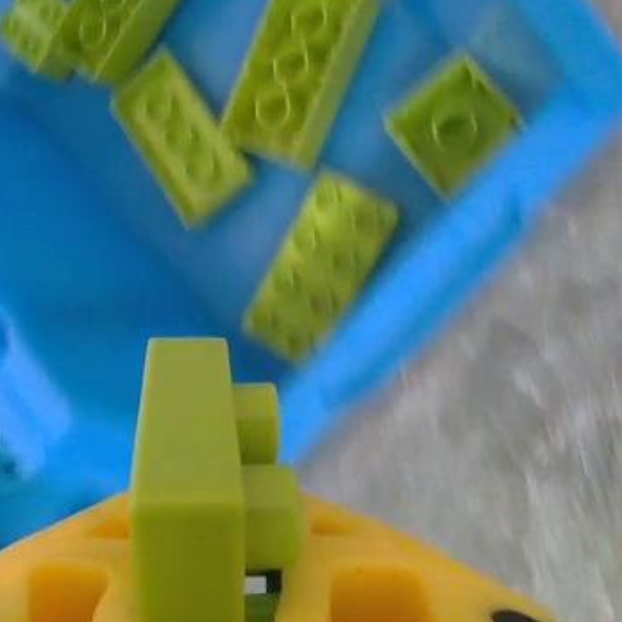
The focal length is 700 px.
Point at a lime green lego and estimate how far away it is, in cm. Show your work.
Position in the image: (315, 31)
Opposite edges: (254, 43), (349, 82)
Apparent size = √((349 − 254)² + (82 − 43)²) = 103 px
True size ≈ 3.6 cm
Depth = focal length × true size ÷ apparent size = 700 × 3.6 ÷ 103 = 24.5 cm
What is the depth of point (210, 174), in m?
0.260
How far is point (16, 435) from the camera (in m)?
0.170
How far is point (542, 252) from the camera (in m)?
0.223
